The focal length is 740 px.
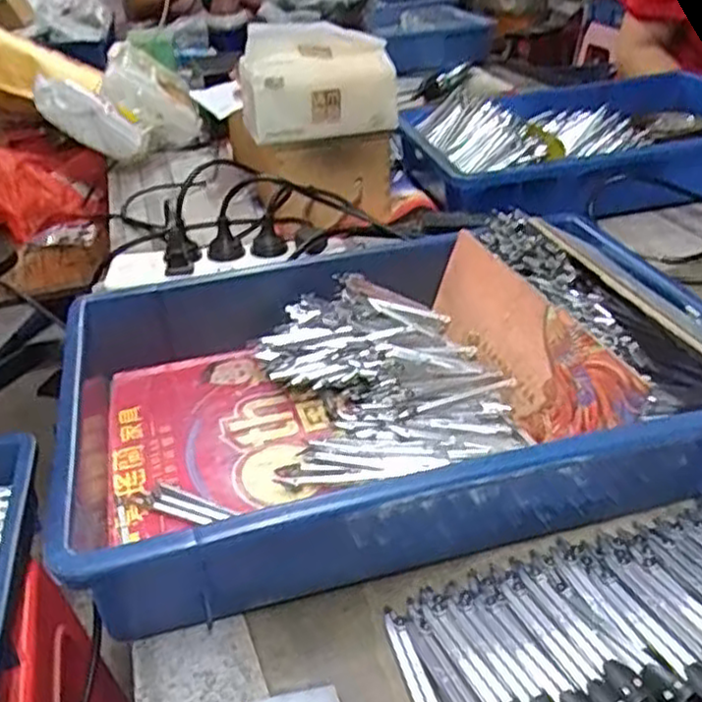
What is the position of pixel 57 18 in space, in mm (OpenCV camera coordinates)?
(-499, -565, 1262)

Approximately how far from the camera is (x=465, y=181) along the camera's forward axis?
2.377ft

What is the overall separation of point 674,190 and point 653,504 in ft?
1.490

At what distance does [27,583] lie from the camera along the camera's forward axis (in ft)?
2.045

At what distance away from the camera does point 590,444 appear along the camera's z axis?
0.390 metres

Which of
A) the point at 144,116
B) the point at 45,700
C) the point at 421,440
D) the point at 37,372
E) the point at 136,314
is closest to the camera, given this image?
the point at 421,440

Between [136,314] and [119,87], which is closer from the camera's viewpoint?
[136,314]

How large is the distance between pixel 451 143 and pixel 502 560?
1.722ft

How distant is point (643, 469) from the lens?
0.447m

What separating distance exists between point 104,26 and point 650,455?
1363 millimetres

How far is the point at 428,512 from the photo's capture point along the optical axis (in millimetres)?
430

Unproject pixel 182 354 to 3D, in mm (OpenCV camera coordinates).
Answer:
(-133, 3, 588)

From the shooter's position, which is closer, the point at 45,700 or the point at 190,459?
the point at 190,459

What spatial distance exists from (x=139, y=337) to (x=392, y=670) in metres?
0.325

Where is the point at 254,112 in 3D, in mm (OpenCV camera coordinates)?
(-94, -231, 720)

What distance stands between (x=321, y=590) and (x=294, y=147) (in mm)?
478

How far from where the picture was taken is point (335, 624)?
0.391 m

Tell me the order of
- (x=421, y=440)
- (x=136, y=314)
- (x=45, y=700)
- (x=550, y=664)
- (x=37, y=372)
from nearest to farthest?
(x=550, y=664) → (x=421, y=440) → (x=136, y=314) → (x=45, y=700) → (x=37, y=372)

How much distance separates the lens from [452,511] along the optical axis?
432 mm

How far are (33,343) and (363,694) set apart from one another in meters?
1.437

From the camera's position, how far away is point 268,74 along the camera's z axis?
71.6 centimetres

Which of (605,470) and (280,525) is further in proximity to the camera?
(605,470)

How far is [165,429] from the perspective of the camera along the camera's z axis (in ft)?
1.734
